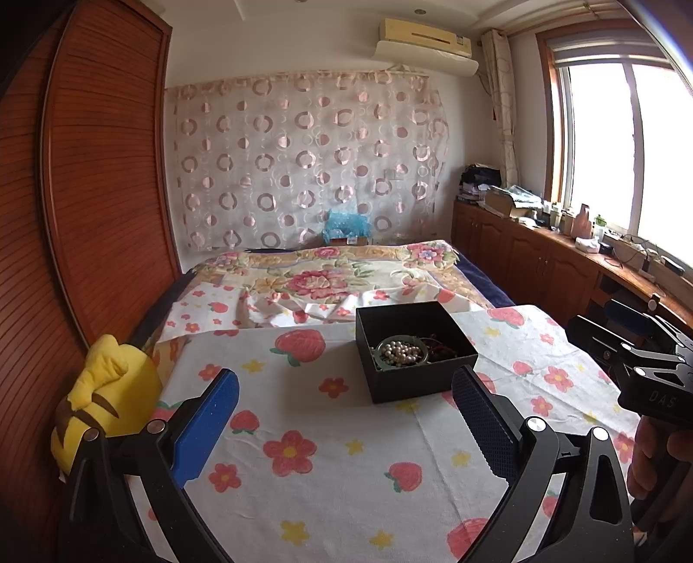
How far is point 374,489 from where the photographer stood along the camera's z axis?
20.0 centimetres

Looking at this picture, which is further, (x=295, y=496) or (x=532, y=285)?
(x=532, y=285)

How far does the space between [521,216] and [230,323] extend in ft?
6.059

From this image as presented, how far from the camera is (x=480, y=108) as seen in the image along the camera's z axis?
1765mm

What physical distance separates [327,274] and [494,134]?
6.665 ft

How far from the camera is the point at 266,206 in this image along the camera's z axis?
198.2cm

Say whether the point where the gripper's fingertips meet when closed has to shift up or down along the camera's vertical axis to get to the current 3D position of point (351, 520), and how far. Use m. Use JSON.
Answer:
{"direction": "down", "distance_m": 0.163}

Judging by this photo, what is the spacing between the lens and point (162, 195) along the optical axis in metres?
0.976

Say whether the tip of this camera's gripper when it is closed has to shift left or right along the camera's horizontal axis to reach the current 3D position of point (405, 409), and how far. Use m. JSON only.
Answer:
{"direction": "right", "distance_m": 0.069}

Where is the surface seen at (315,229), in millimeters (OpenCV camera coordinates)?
(-256, -539, 2148)

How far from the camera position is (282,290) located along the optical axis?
44.34 inches

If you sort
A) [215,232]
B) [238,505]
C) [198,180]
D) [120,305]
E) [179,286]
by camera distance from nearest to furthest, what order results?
[238,505] < [120,305] < [179,286] < [198,180] < [215,232]

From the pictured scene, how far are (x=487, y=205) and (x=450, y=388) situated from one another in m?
1.919

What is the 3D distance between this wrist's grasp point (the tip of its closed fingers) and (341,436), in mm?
172

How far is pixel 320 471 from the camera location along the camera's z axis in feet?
0.717

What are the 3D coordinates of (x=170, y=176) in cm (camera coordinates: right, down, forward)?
(-145.1, -97.4, 169.8)

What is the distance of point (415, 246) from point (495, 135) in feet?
4.934

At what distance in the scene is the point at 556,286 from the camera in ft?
3.819

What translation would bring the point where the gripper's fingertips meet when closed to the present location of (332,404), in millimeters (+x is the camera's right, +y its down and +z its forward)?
(-16, 95, 166)

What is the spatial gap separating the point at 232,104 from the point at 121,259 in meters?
1.583

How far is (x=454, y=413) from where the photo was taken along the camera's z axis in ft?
0.898

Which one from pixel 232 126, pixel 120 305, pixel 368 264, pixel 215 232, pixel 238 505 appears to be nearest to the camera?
pixel 238 505

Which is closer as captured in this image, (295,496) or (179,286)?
(295,496)

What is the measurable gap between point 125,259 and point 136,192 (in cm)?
28.5

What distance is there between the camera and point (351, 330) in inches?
16.68

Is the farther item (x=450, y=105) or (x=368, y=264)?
(x=450, y=105)

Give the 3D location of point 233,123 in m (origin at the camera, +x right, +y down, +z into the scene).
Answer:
(-0.876, -1.329, 1.619)
